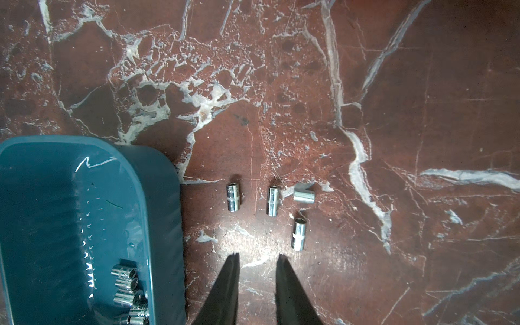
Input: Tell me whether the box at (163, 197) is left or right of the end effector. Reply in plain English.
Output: From the hand's current position, the box at (163, 197) is to the left.
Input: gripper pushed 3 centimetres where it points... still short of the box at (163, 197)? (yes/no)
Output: Yes
